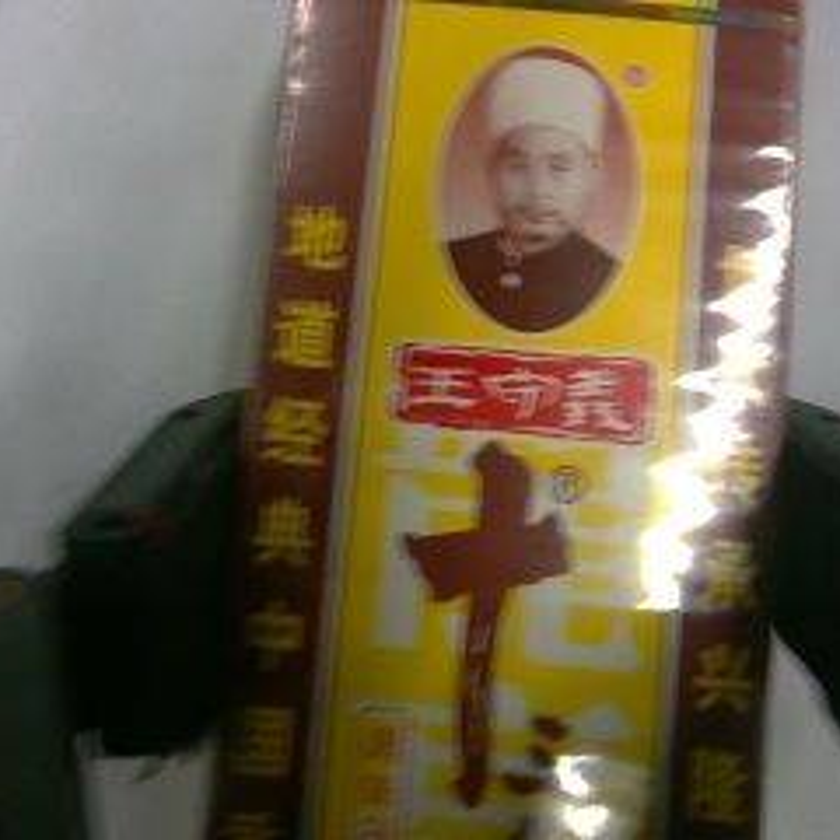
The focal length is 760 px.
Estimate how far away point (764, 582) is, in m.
0.079
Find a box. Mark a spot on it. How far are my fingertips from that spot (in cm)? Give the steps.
Where the fingertips would meet: pixel (495, 434), depth ≈ 11.2 cm
Box: pixel (516, 421), depth ≈ 8.1 cm
Ahead = object depth - fingertip depth = 8.1 - 11.2 = -3.1 cm
Right of the fingertips ≈ 0.0 cm
Down from the fingertips ≈ -0.2 cm
Total distance = sqrt(ahead^2 + right^2 + down^2) = sqrt((-3.1)^2 + 0.0^2 + (-0.2)^2) = 3.1 cm
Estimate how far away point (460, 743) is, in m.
0.078
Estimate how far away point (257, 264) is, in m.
0.108
